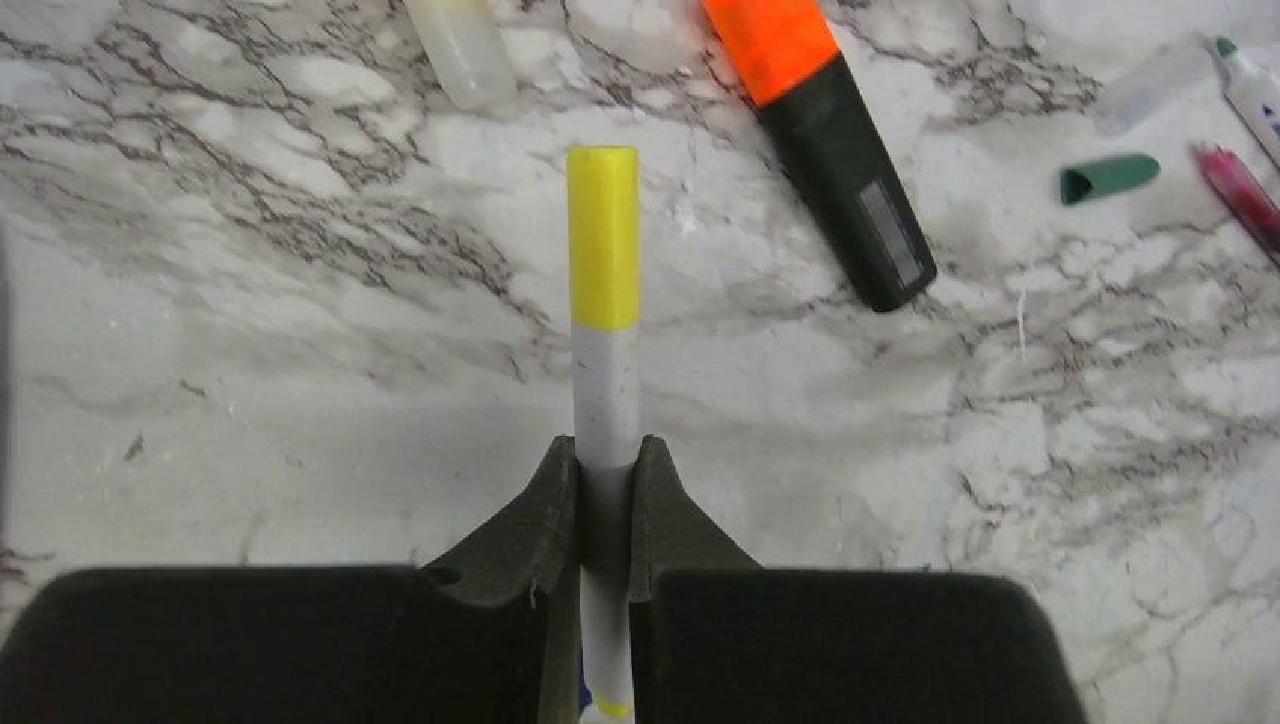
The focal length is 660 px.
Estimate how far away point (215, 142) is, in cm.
14.9
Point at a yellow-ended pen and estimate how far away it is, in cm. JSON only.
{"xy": [601, 166], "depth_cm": 10.5}
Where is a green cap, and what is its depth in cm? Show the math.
Pixel: (1104, 177)
Opposite edges: (1059, 188), (1157, 163)
Apparent span = sqrt((1157 - 1059)**2 + (188 - 163)**2) = 101 px
Real span ~ 3.2 cm
Distance from the camera = focal length * real span / apparent span = 660 * 3.2 / 101 = 20.9 cm
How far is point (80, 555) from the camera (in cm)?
15.6
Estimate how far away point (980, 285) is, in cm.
21.6
